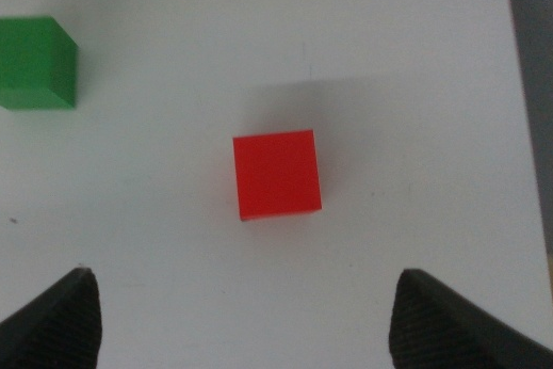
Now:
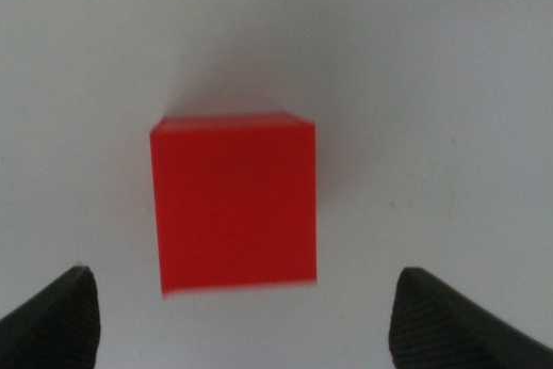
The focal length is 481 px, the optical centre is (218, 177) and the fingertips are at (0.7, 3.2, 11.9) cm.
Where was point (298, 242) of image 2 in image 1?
[309, 189]
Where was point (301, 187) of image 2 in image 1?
[308, 160]
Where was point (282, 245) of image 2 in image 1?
[300, 191]
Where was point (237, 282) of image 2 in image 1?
[278, 212]
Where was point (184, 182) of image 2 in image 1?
[250, 162]
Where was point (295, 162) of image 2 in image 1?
[304, 148]
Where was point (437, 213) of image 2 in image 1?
[401, 198]
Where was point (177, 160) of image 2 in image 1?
[246, 152]
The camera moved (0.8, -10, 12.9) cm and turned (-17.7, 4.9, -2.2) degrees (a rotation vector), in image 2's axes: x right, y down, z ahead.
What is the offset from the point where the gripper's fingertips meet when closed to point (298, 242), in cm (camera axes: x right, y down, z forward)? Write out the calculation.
Same point in image 1: (309, 189)
Lens distortion: small
Without the rotation = (309, 189) rotated by (17.7, -4.9, 2.2) degrees = (272, 40)
Parallax in y = 40 − 242 = -202 px
Pixels from centre = 40 − 177 = -137 px
Depth = (focal length × move down − pixels from centre × move ahead) / parallax = (481 × (-10) − (-137) × 12.9) / (-202) = (-4810 − (-1767.3)) / (-202) = -3042.7 / (-202) = 15.1 cm
Right of the camera = (x − centre x) × depth / focal length = (298 − 218) × 15.1 / 481 = 2.5 cm
Down from the camera = (y − centre y) × depth / focal length = (242 − 177) × 15.1 / 481 = 2.0 cm
Offset = (right, down, depth) − fingertips = (2.5, 2.0, 15.1) − (0.7, 3.2, 11.9) = (1.8, -1.2, 3.2) cm
If I closed now, would that point be between the fingertips? no
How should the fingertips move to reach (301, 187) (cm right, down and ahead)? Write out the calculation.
Same point in image 1: (308, 160)
Lens distortion: small
Without the rotation = (308, 160) rotated by (17.7, -4.9, 2.2) degrees = (273, 9)
Parallax in y = 9 − 187 = -178 px
Pixels from centre = 9 − 177 = -168 px
Depth = (focal length × move down − pixels from centre × move ahead) / parallax = (481 × (-10) − (-168) × 12.9) / (-178) = (-4810 − (-2167.2)) / (-178) = -2642.8 / (-178) = 14.8 cm
Right of the camera = (x − centre x) × depth / focal length = (301 − 218) × 14.8 / 481 = 2.6 cm
Down from the camera = (y − centre y) × depth / focal length = (187 − 177) × 14.8 / 481 = 0.3 cm
Offset = (right, down, depth) − fingertips = (2.6, 0.3, 14.8) − (0.7, 3.2, 11.9) = (1.9, -2.9, 2.9) cm
If I closed now, would that point be between the fingertips? no
